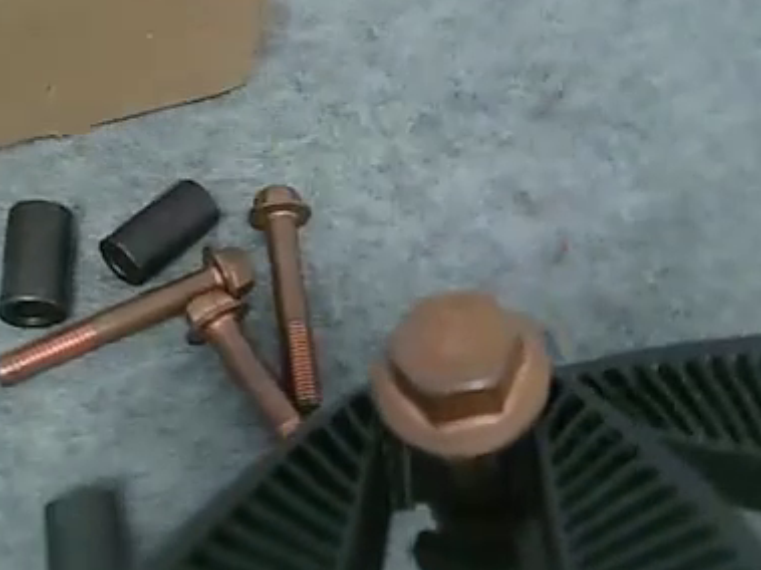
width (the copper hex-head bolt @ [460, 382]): 2 centimetres
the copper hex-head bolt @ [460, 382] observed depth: 10 centimetres
